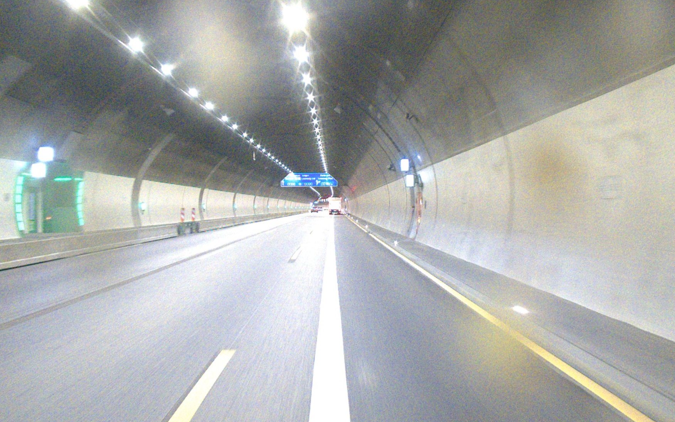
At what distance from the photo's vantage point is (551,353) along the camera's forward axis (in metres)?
6.69

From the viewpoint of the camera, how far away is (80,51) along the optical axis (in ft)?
74.2

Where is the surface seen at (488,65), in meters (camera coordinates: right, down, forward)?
(3.16, -2.91, 12.96)

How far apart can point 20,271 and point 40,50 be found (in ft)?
31.8

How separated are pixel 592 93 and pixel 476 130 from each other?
7.00 meters

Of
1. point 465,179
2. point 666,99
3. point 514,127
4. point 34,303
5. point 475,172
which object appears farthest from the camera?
point 465,179

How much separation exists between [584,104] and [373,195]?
167 ft

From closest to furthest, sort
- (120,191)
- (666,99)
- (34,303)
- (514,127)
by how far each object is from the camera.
1. (666,99)
2. (34,303)
3. (514,127)
4. (120,191)

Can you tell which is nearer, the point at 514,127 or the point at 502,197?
the point at 514,127

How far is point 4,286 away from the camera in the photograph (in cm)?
1155

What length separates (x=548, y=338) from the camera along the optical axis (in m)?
7.14

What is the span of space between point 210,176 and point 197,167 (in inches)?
269

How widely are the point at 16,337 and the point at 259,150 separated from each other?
200 feet

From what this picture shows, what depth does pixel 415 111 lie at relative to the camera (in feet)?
71.8

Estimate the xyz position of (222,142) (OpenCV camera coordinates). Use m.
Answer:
(-9.77, -5.57, 53.09)

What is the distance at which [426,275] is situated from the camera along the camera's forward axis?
14.5 m

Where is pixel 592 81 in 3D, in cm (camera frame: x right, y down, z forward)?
(377, -183, 914)

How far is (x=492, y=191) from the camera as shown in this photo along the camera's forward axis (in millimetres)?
15775

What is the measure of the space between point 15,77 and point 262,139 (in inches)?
1599

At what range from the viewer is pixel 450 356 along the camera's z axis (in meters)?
6.56

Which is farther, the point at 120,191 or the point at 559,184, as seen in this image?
the point at 120,191

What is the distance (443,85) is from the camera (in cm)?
1692

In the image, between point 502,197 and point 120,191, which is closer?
point 502,197
